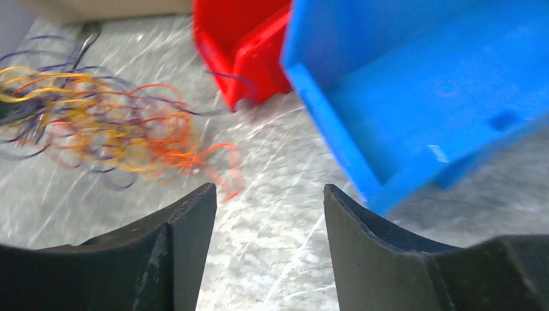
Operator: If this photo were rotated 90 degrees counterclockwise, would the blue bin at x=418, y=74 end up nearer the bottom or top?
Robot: Top.
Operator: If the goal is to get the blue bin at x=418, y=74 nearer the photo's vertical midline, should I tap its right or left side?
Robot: Right.
